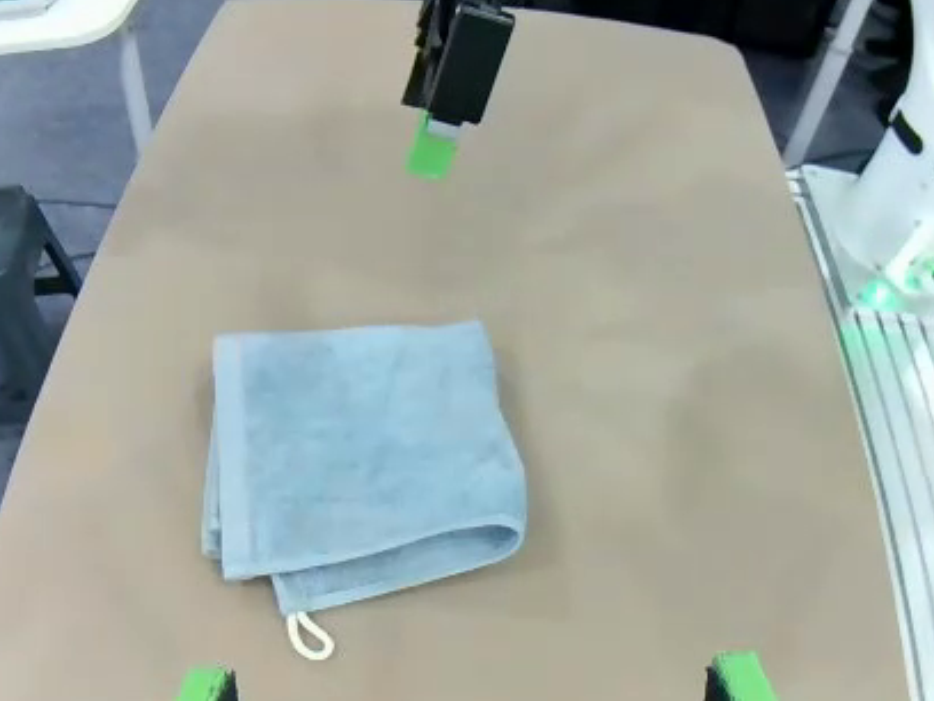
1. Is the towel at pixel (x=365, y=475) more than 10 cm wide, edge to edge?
yes
